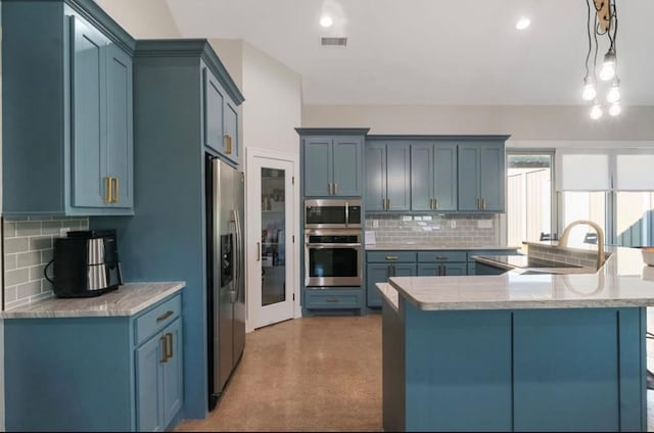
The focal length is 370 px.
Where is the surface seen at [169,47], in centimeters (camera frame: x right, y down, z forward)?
(-97, -104, 226)

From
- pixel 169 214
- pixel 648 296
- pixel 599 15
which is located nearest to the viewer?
pixel 648 296

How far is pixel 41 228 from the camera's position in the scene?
6.54ft

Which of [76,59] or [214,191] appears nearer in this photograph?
[76,59]

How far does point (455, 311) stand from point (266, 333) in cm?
270

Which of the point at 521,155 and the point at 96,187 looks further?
the point at 521,155

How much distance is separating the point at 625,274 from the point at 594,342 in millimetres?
907

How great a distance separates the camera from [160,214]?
229 cm

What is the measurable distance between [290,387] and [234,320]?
646 millimetres

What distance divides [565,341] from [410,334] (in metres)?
0.69

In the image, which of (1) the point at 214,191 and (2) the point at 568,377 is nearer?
(2) the point at 568,377

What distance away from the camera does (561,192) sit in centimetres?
531

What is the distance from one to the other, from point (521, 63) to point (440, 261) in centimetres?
262

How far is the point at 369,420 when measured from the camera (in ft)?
7.39

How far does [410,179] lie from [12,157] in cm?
405

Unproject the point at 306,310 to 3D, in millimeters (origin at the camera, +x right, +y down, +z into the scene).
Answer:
(-255, 1152, 4477)

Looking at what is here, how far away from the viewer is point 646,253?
8.03ft

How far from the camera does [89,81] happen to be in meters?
1.88

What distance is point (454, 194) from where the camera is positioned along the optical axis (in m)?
4.86

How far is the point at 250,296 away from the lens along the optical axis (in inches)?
155

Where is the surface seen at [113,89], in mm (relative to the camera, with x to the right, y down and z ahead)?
(-1210, -723, 2086)

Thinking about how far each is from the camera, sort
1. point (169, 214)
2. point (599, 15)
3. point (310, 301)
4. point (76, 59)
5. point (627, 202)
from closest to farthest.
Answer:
point (76, 59) → point (169, 214) → point (599, 15) → point (310, 301) → point (627, 202)

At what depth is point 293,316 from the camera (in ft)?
14.4
